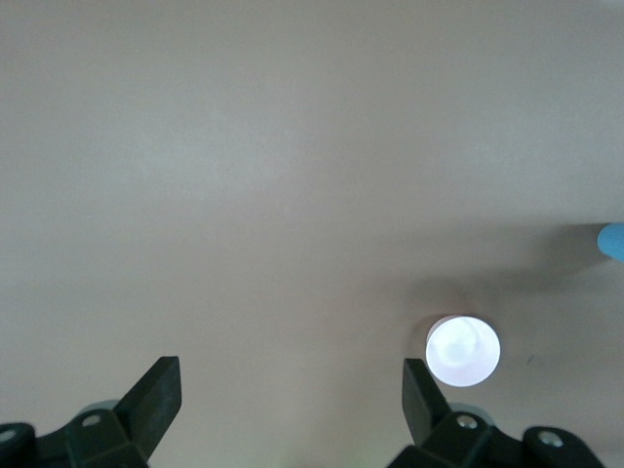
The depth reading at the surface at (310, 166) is 623 millimetres.
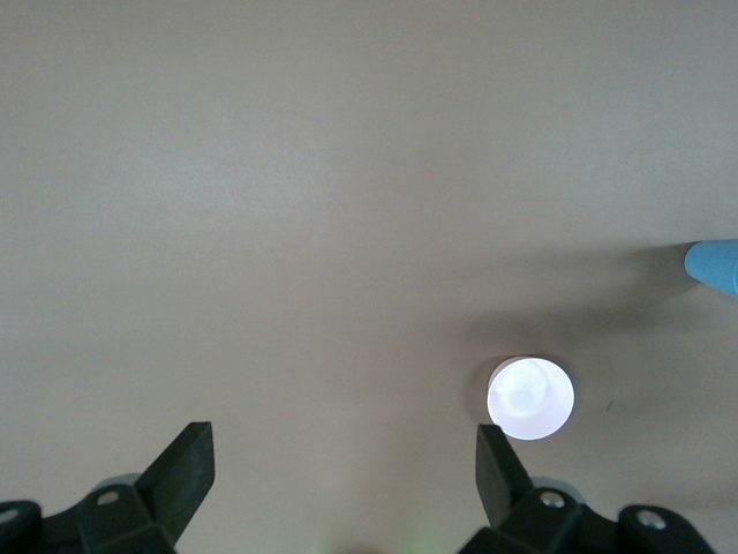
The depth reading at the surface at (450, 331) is 642 millimetres.
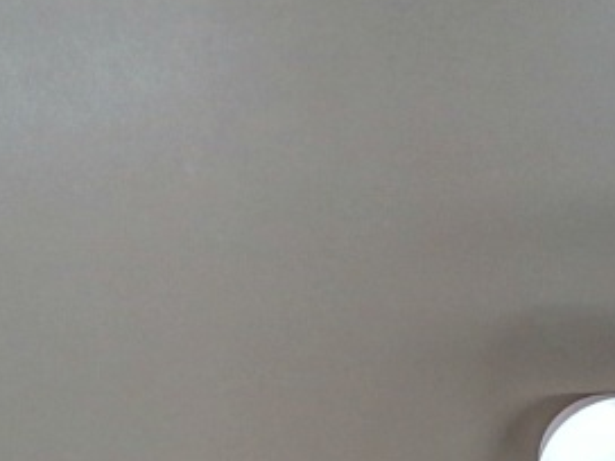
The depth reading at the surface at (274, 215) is 623 millimetres.
